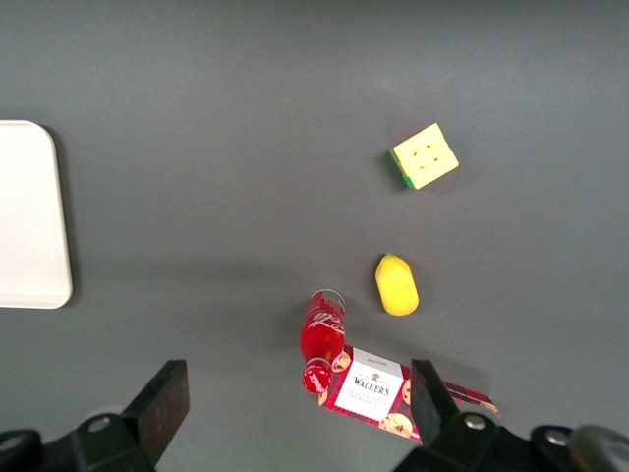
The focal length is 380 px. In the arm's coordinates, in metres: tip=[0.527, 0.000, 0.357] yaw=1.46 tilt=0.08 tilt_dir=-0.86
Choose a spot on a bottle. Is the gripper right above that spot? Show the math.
Bottle: pixel (321, 339)
Spot straight below the gripper: (327, 225)
Offset right in the picture ≈ -0.003 m
Offset up in the picture ≈ -0.102 m
Picture right, in the arm's axes = (cos(yaw), sin(yaw)) = (cos(1.46), sin(1.46)) = (0.111, 0.994)
Picture up, in the arm's axes = (-sin(yaw), cos(yaw)) = (-0.994, 0.111)
Move = offset right * picture right + offset up * picture up = -0.003 * (0.111, 0.994) + (-0.102) * (-0.994, 0.111) = (0.101, -0.014) m
Goal = tip + move = (0.527, 0.000) + (0.101, -0.014) = (0.628, -0.014) m
Length of the move = sqrt(0.101^2 + (-0.014)^2) = 0.102 m
Lined up (within 0.02 m)? 0.102 >= 0.02, so no
